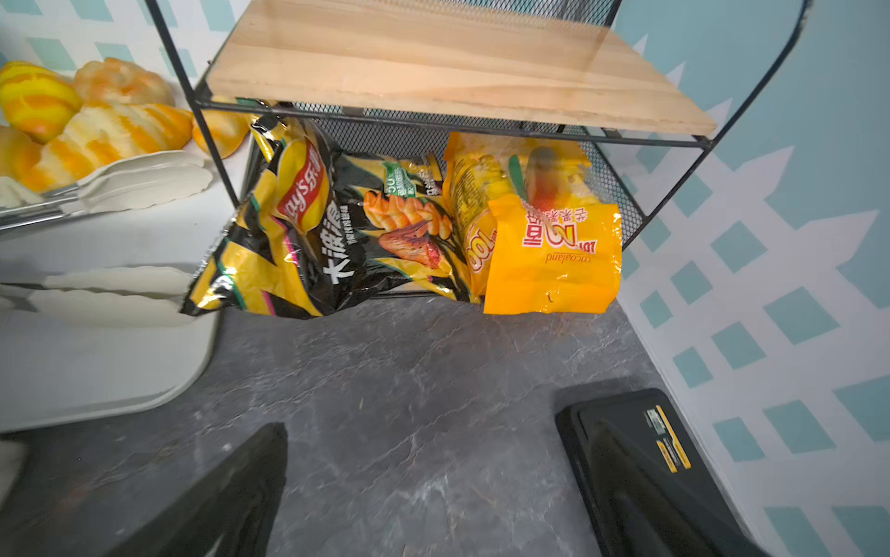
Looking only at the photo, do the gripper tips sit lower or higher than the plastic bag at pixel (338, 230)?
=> In the photo, the gripper tips appear lower than the plastic bag at pixel (338, 230).
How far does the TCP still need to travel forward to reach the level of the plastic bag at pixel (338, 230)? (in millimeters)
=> Roughly 177 mm.
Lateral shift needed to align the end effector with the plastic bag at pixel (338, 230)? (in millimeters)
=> About 77 mm to the left, I think.
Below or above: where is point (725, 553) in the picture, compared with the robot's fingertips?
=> In the picture, point (725, 553) is below the robot's fingertips.
